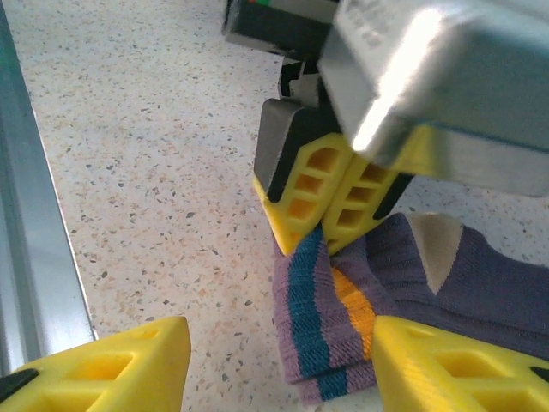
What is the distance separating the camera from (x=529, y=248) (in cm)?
20.6

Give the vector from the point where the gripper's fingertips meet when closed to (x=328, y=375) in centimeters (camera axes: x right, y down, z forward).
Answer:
(1.6, 2.0, 1.8)

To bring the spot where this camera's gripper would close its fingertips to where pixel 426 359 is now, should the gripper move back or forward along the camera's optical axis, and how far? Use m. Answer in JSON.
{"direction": "back", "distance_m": 0.026}

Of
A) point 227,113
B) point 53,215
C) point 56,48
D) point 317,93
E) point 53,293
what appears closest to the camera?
point 317,93

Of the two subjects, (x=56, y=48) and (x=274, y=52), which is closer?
(x=274, y=52)

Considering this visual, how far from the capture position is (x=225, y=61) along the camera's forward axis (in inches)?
11.43

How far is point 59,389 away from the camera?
59 millimetres

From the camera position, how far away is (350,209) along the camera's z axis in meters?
0.14

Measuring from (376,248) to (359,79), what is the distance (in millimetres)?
127

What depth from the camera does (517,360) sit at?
0.07m

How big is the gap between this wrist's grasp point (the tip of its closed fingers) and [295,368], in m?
0.03

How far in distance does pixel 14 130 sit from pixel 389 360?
0.26m

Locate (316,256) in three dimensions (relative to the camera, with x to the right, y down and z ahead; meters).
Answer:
(0.016, 0.019, 0.134)

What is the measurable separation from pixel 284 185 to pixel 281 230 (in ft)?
0.07

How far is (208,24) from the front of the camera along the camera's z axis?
326mm

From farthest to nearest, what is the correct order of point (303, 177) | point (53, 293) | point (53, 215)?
1. point (53, 215)
2. point (53, 293)
3. point (303, 177)

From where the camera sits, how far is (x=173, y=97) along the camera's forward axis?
0.26 metres

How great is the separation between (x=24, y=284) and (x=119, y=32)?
242 millimetres

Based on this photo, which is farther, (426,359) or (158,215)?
(158,215)

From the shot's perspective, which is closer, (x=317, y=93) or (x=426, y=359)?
(x=426, y=359)

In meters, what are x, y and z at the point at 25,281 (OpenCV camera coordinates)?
(-0.123, 0.035, 0.163)

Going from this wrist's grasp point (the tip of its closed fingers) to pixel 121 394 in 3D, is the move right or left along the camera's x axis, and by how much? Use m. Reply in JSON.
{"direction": "left", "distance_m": 0.028}

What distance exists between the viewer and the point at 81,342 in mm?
149

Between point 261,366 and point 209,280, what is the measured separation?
4.9 centimetres

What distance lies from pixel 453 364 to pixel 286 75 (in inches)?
4.91

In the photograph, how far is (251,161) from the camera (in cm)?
22.4

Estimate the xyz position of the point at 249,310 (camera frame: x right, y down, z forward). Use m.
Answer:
(-0.013, 0.050, 0.165)
